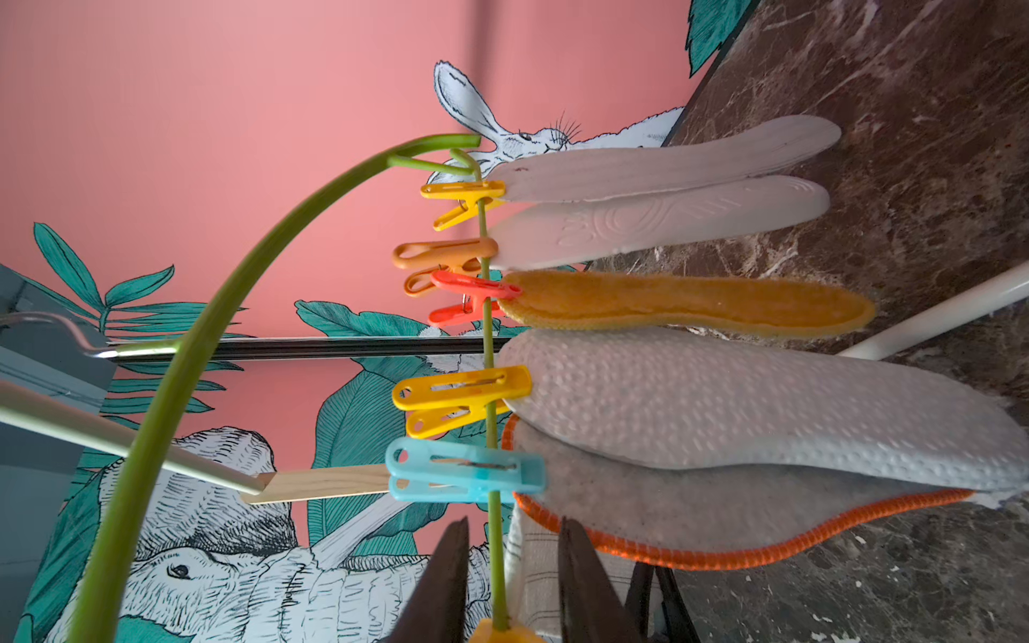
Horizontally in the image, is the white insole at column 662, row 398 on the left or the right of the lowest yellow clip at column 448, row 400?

right

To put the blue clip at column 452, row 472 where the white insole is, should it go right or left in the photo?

right

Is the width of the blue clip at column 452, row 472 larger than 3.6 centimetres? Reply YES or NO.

NO

